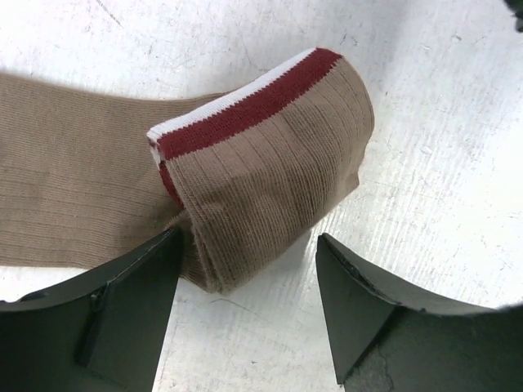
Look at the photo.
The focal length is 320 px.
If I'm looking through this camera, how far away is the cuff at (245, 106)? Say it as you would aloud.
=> One hundred five millimetres.
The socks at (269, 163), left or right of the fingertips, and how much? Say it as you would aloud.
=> Right: eight millimetres.
